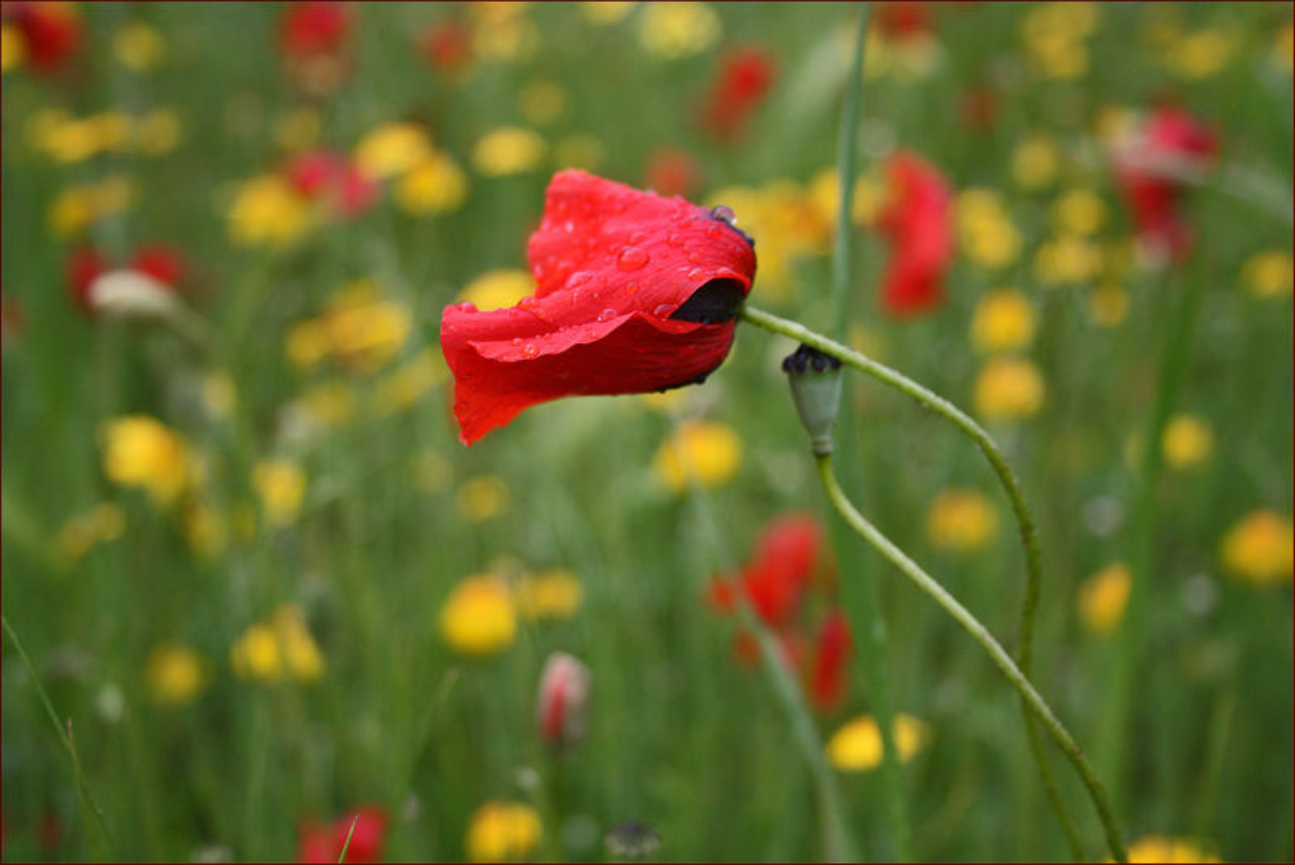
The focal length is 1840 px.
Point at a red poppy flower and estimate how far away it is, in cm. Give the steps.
Position in the image: (602, 303)
Edge pixels: (457, 384), (738, 232)
Span in pixels = sqrt((738 - 457)**2 + (384 - 232)**2) = 319 px
Real span ~ 5.0 cm
Depth = focal length * real span / span in pixels = 1840 * 5.0 / 319 = 28.8 cm
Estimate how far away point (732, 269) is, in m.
0.293
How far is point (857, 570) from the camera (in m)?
0.330
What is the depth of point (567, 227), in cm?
31.6
